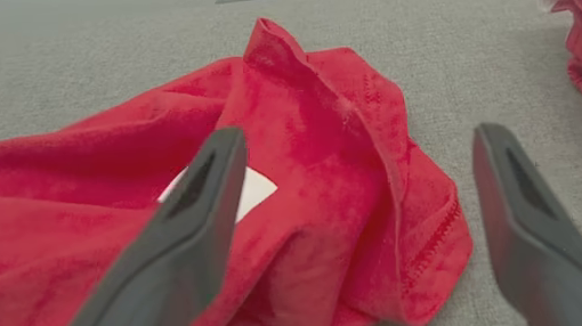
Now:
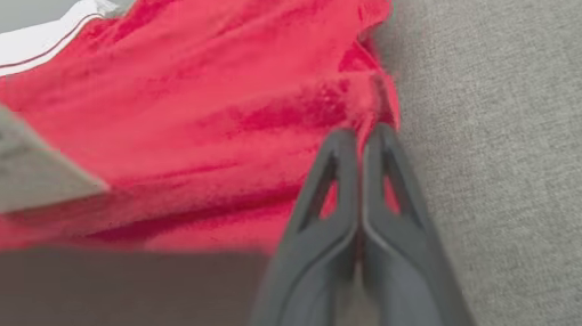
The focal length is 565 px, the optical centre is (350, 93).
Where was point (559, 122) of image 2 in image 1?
out of view
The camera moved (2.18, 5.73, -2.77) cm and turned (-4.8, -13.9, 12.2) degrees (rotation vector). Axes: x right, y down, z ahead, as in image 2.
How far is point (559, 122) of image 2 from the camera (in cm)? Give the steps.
In image 1: out of view, so can't triangulate
Depth by eye ≈ 19.5 cm
